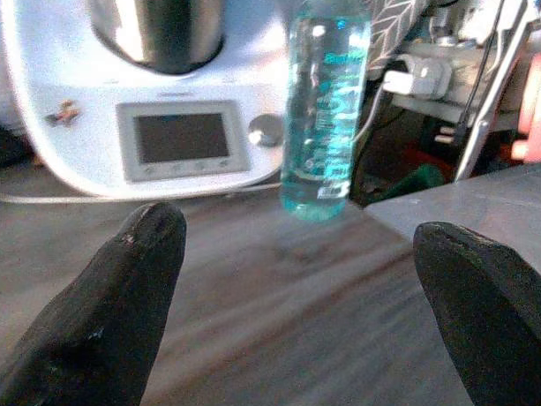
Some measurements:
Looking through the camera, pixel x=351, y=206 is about 41 centimetres away.
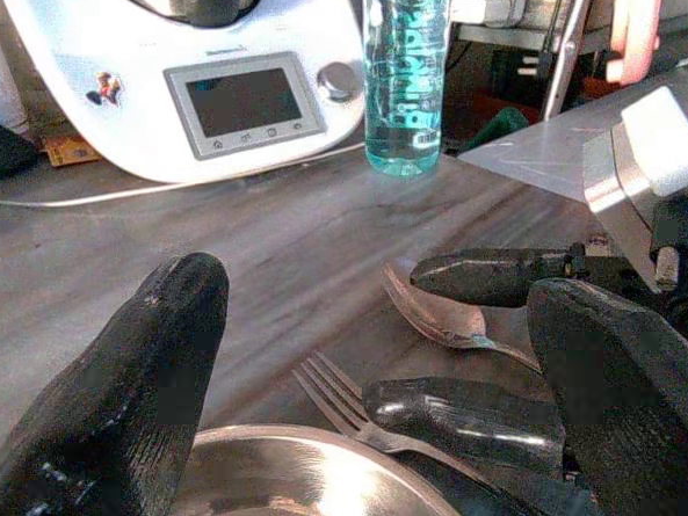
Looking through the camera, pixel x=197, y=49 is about 41 centimetres away.
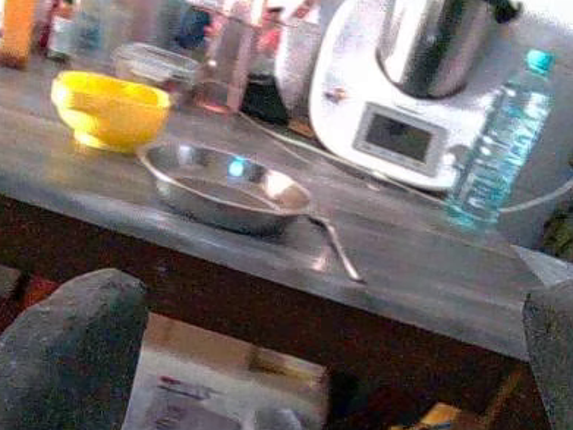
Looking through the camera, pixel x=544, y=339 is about 10 centimetres away.
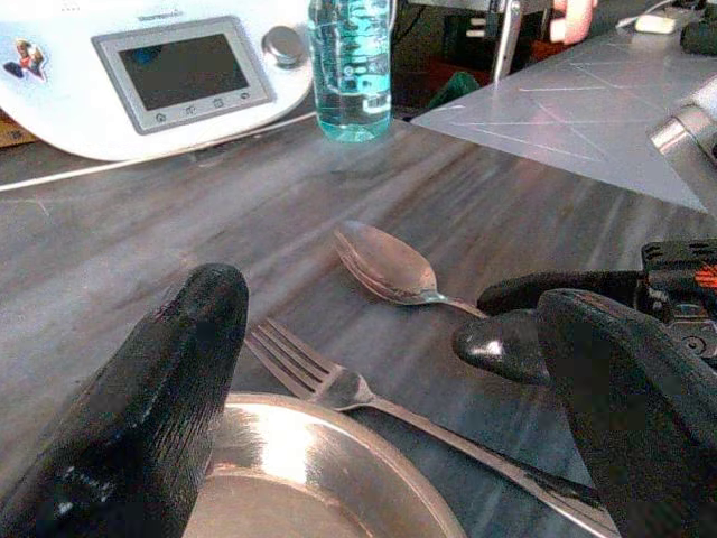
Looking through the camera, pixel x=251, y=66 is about 41 centimetres away.
